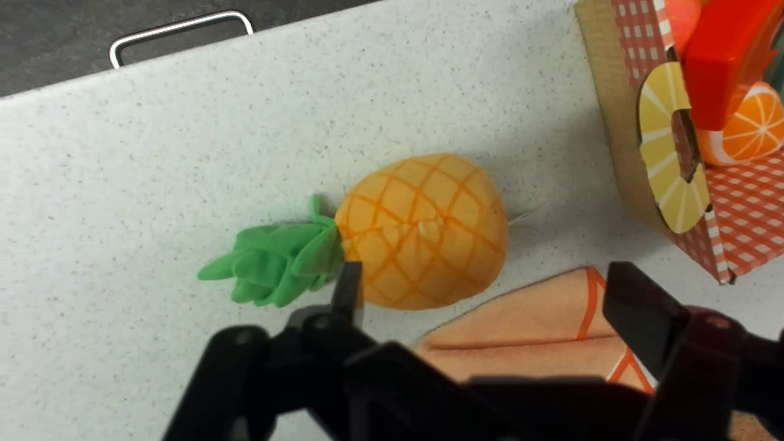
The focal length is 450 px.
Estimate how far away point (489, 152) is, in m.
0.30
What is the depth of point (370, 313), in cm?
30.6
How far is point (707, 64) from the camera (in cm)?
23.3
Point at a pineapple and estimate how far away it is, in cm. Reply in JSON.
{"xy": [420, 225], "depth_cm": 21.8}
